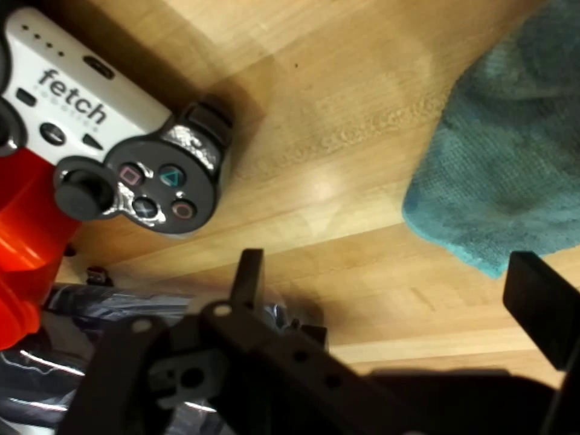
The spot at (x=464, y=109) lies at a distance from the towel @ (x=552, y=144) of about 3 cm.
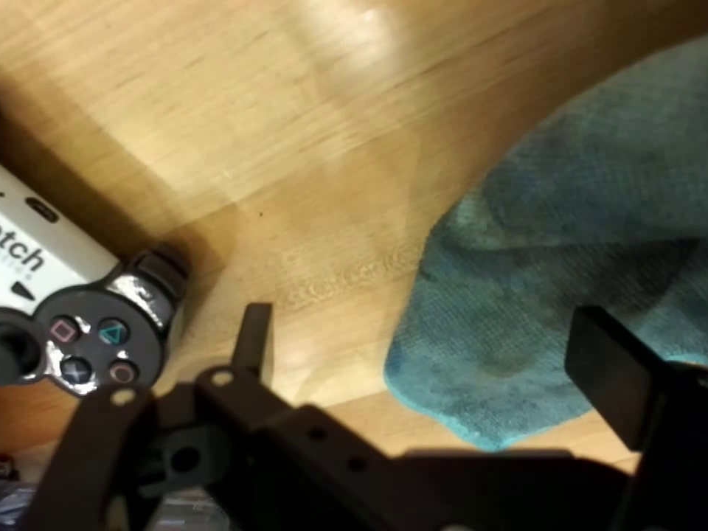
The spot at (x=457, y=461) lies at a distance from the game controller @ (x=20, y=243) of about 15 cm.
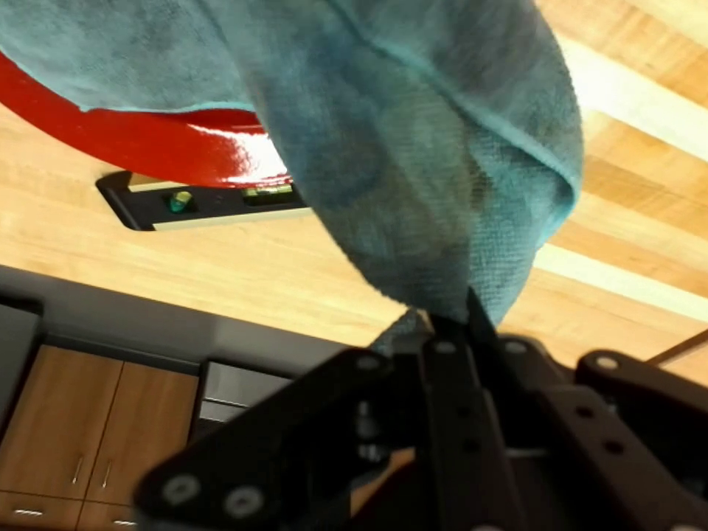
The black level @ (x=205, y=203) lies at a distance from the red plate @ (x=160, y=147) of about 5 cm.
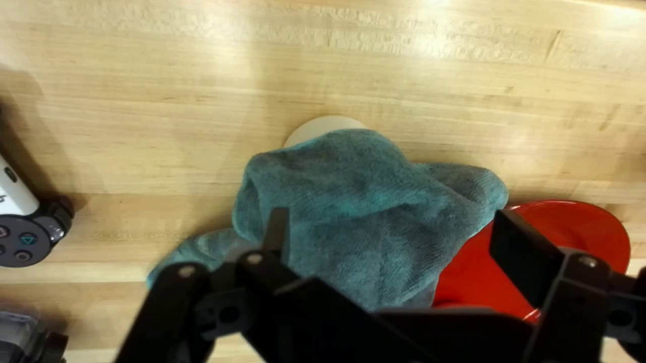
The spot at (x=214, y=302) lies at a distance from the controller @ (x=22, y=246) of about 25 cm.
